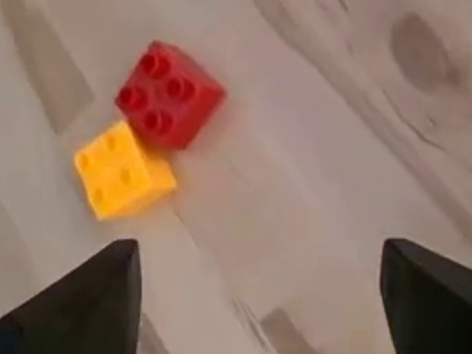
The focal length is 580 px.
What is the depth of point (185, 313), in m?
0.245
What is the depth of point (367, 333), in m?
0.207
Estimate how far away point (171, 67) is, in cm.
23.0
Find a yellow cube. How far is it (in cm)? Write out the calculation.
Position in the image: (128, 178)
Endpoints: (97, 137), (144, 208)
Apparent span = sqrt((144 - 97)^2 + (208 - 137)^2) = 85 px
True span ≈ 3.5 cm
Depth = focal length * true span / apparent span = 580 * 3.5 / 85 = 23.9 cm
